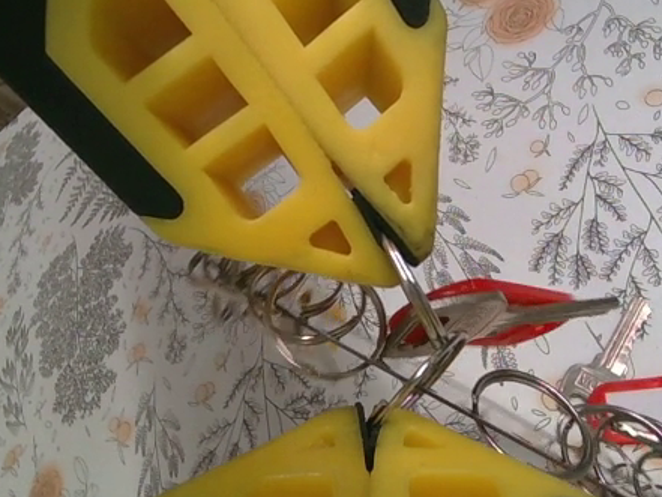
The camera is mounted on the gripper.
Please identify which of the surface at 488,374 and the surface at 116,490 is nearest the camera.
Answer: the surface at 488,374
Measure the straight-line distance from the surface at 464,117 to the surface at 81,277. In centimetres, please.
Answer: about 30.3 centimetres
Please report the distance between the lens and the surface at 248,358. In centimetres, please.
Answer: about 31.9 centimetres
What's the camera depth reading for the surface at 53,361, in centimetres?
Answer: about 41.7 centimetres
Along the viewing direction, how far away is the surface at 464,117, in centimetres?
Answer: about 30.5 centimetres
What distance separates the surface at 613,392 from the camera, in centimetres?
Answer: about 21.3 centimetres
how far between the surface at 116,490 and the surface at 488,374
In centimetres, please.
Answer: about 22.2 centimetres
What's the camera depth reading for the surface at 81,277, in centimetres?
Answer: about 44.1 centimetres
